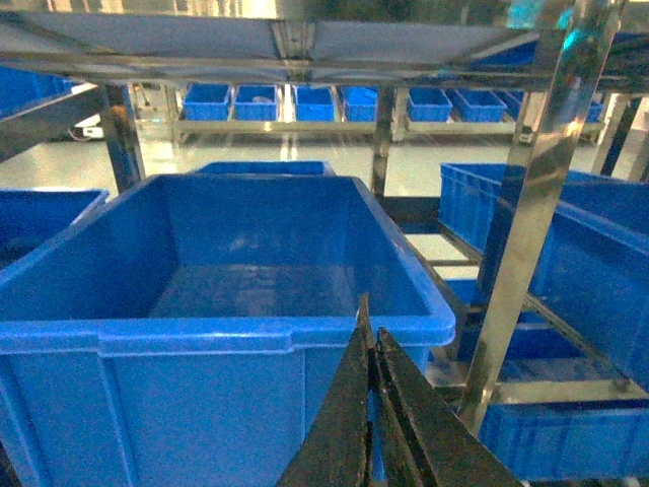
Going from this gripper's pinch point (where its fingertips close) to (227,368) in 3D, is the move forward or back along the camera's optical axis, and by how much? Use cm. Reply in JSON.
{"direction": "forward", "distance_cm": 17.5}

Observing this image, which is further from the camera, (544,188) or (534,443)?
(534,443)

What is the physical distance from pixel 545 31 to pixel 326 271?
0.502m

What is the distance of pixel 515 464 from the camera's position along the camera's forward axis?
0.814 m

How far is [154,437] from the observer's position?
30.1 centimetres

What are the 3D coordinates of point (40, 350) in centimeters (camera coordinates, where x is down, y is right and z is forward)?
(6.2, -18.5, 25.5)

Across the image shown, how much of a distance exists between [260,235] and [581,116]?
1.765 ft

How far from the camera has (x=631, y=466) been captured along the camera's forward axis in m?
0.847

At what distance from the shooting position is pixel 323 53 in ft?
1.592

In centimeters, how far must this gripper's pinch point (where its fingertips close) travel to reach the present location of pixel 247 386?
20.9

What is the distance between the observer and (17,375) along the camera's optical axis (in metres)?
0.270

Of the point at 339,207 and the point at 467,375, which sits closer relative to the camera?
the point at 467,375

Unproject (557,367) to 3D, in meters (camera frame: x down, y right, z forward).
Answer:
(0.149, 0.288, 0.524)

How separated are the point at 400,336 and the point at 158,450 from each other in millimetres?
203

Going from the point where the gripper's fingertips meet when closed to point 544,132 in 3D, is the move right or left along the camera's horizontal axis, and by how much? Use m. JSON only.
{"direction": "right", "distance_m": 0.164}

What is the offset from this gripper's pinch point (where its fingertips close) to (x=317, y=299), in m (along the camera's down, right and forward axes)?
(0.053, -0.034, 0.555)

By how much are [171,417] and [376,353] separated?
0.249 metres

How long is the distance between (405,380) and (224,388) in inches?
9.23

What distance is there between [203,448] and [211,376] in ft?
0.243

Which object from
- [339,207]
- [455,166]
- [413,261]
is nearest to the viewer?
[413,261]

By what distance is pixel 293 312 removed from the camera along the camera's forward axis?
623mm

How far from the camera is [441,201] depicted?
117.5 centimetres

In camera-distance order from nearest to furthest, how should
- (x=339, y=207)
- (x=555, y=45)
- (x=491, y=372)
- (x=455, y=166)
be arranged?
(x=555, y=45) < (x=491, y=372) < (x=339, y=207) < (x=455, y=166)

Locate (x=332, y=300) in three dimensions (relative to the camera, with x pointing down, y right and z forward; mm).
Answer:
(77, -3, 651)

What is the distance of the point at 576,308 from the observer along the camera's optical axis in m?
0.595

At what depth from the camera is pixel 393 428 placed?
0.269 ft

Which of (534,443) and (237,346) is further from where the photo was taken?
(534,443)
